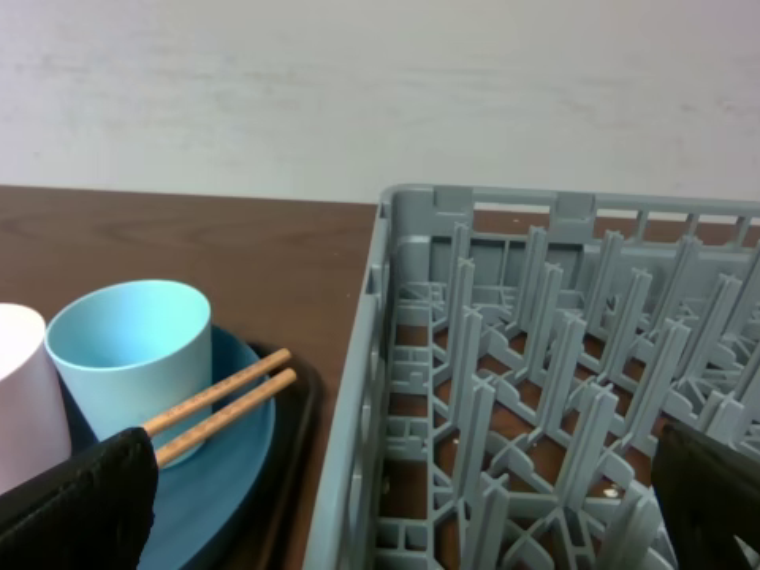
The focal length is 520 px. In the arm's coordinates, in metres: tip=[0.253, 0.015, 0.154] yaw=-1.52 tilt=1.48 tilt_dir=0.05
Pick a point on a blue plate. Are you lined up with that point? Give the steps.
Blue plate: at (205, 485)
Spot straight below the gripper: below the picture
Error right in the picture ~ -0.100 m
Error up in the picture ~ 0.119 m
Picture right, in the arm's axes = (cos(yaw), sin(yaw)) = (cos(-1.52), sin(-1.52)) = (0.051, -0.999)
Picture up, in the arm's axes = (-sin(yaw), cos(yaw)) = (0.999, 0.051)
Move = error right * picture right + error up * picture up = -0.100 * (0.051, -0.999) + 0.119 * (0.999, 0.051) = (0.114, 0.106) m
New position = tip + move = (0.253, 0.015) + (0.114, 0.106) = (0.367, 0.121) m
Length of the move = sqrt(0.114**2 + 0.106**2) = 0.156 m
Lined up (within 0.02 m)? 0.156 >= 0.02, so no
